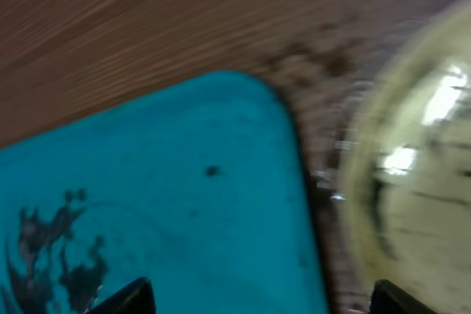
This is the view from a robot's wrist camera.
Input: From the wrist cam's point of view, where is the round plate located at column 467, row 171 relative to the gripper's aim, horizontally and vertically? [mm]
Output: Right: 97 mm / up: 6 mm.
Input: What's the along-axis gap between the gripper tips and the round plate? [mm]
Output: 73 mm.
